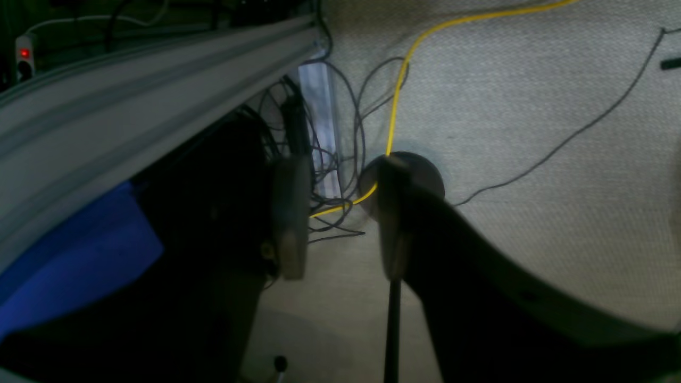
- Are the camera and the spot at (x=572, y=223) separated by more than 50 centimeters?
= Yes
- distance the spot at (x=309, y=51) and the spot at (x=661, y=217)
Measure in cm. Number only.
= 82.2
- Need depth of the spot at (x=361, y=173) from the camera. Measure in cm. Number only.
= 69.5
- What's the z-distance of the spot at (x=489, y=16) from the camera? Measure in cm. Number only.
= 49.3
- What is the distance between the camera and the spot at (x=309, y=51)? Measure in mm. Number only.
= 484
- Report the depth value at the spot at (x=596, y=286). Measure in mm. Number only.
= 760
